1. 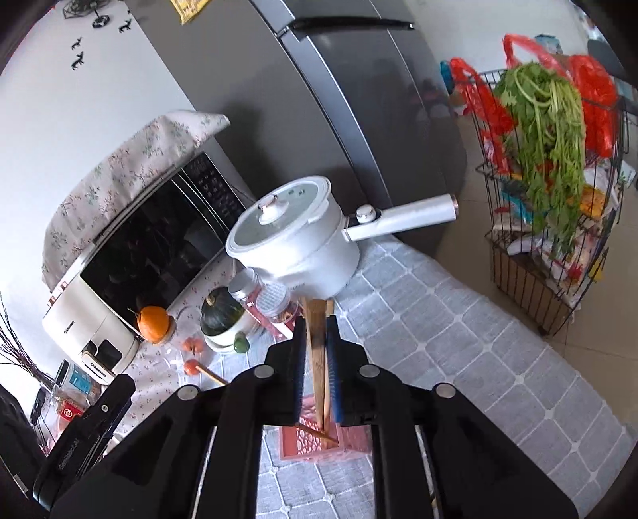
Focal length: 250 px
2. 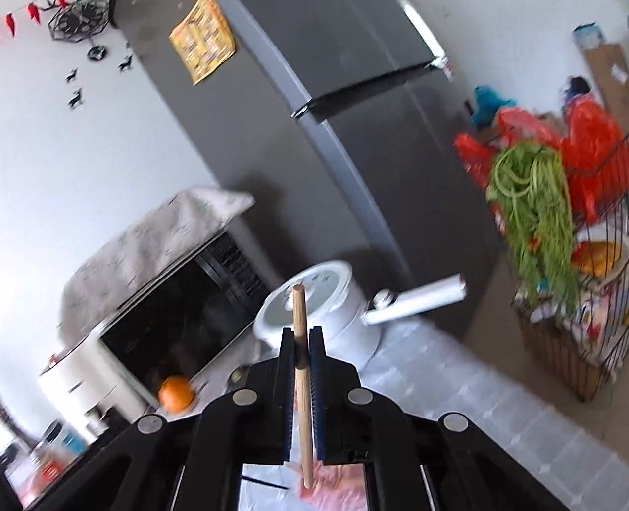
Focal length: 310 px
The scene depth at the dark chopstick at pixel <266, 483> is 44.8 centimeters.
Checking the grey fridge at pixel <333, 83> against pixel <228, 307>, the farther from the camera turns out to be pixel <228, 307>.
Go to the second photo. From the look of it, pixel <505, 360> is 71.4 centimeters from the camera.
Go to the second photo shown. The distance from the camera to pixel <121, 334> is 60.9 centimeters.
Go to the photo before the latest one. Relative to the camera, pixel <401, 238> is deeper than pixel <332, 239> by 20.9 centimeters.
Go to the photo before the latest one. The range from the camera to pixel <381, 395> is 6.6 centimeters.
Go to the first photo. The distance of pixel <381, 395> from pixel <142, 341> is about 76.9 centimeters.
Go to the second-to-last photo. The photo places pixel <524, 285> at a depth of 43.0 centimeters.
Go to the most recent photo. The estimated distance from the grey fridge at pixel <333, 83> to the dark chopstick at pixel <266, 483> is 84.8 centimeters.
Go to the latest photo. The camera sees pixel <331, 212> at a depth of 77.2 centimeters.
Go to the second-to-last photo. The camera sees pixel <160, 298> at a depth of 53.9 centimeters.
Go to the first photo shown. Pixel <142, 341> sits 57.9 centimeters from the camera.
